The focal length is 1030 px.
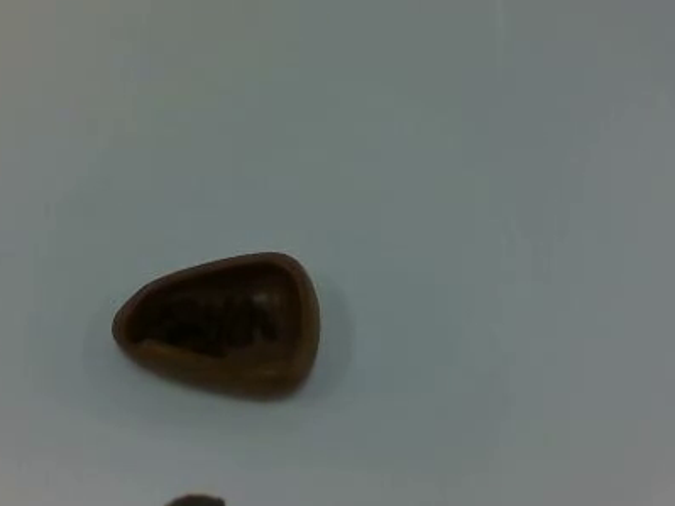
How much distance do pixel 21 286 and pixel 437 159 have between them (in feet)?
0.77

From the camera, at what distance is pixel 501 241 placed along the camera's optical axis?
1.753ft

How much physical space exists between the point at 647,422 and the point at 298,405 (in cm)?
15.3

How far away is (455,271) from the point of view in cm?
51.9

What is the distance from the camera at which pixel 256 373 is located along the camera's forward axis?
0.45 metres

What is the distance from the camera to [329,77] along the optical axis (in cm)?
62.2

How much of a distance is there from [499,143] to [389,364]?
0.17 meters

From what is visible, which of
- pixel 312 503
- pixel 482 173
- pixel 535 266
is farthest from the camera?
pixel 482 173

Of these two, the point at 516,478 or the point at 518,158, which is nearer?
the point at 516,478

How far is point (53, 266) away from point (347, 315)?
0.15 m

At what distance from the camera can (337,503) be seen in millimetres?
429

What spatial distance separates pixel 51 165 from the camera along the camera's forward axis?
56.4 cm

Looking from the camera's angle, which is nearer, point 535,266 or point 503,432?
point 503,432

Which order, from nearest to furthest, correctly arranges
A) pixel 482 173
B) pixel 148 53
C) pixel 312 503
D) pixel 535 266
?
pixel 312 503 < pixel 535 266 < pixel 482 173 < pixel 148 53

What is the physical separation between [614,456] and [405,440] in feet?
0.29

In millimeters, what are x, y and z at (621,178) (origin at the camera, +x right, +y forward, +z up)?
(152, 568, 40)

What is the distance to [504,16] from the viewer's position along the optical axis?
2.188 ft

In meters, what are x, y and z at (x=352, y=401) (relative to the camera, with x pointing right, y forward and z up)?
(0.007, 0.464, -0.067)

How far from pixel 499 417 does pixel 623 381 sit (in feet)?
0.20

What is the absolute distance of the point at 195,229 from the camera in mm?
535

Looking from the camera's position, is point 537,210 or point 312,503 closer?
point 312,503

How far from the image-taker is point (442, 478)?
0.44 m

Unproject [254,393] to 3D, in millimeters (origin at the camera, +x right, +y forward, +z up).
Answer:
(-37, 460, -63)
